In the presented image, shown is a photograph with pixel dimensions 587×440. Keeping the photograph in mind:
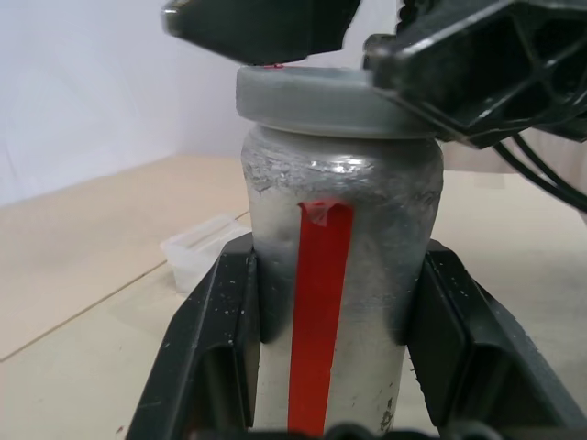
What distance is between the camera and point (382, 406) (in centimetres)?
8.9

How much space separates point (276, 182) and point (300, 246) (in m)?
0.013

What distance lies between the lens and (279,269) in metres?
0.072

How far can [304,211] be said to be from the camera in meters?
0.064

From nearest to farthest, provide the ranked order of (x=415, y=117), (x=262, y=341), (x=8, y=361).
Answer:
(x=415, y=117) < (x=262, y=341) < (x=8, y=361)

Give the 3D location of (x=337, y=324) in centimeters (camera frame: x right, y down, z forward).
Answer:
(0.9, 2.1, 7.3)

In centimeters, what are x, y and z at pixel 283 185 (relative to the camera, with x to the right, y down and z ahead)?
(-0.2, -0.6, 6.5)

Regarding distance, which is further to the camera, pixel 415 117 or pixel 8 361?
pixel 8 361

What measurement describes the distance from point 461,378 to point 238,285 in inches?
1.71

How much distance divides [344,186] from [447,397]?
1.71 inches

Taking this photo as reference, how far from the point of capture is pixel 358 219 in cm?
6.3

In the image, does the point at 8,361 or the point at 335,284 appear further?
the point at 8,361

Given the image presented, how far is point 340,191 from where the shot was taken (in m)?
0.061

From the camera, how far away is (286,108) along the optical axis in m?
0.061

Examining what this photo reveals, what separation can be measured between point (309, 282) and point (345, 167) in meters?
0.023

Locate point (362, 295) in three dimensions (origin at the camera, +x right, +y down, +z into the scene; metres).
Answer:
(0.013, 0.014, 0.070)

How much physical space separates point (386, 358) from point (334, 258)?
0.105 feet

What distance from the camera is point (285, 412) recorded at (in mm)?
87

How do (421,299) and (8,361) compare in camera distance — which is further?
(8,361)

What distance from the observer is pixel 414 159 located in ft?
0.206

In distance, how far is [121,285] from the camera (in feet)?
1.058

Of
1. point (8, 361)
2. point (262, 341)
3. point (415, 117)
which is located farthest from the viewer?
point (8, 361)
